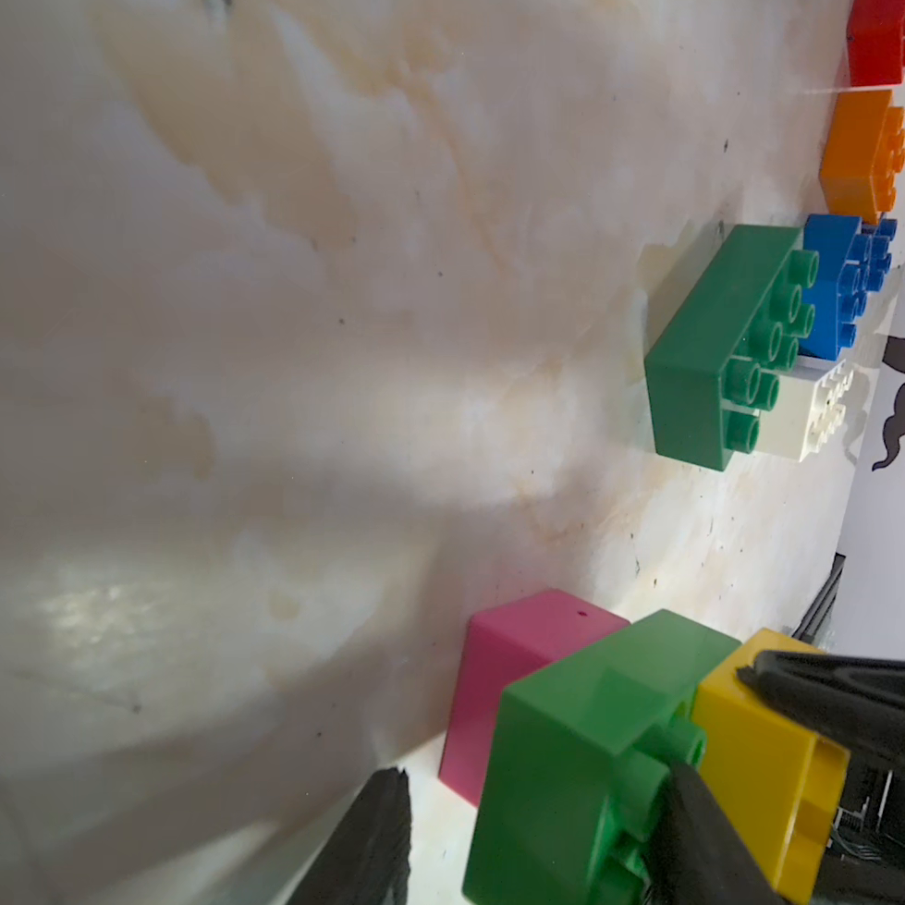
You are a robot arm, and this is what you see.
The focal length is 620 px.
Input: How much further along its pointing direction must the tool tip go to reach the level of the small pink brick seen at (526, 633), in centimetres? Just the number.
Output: 2.3
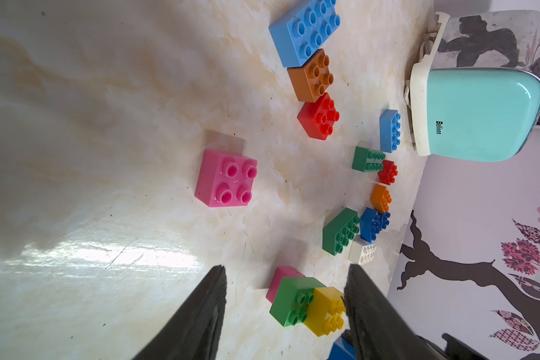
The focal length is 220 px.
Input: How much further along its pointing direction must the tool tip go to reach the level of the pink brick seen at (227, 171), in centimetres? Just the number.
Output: 5.1
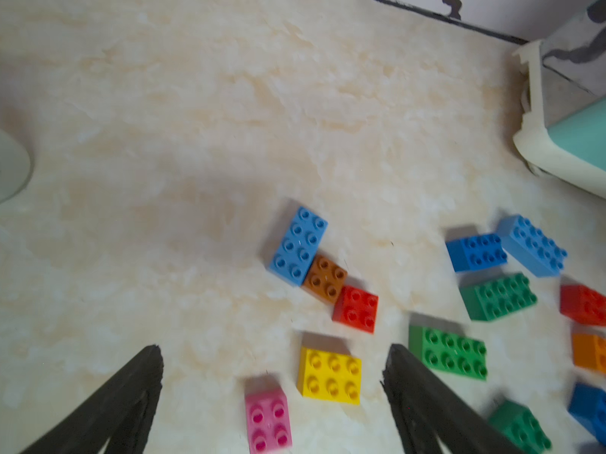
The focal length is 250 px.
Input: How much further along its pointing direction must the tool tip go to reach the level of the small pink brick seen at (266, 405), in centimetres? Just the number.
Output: 4.6
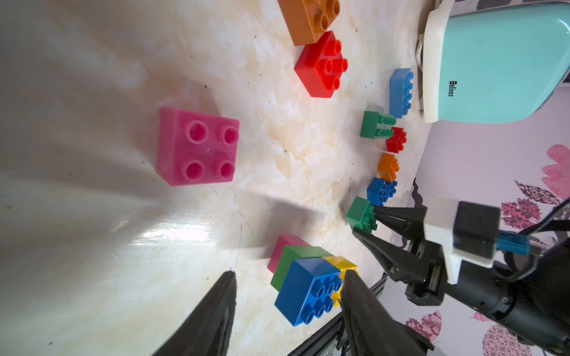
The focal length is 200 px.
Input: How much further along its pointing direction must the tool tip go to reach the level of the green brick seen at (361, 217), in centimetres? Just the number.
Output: 13.8
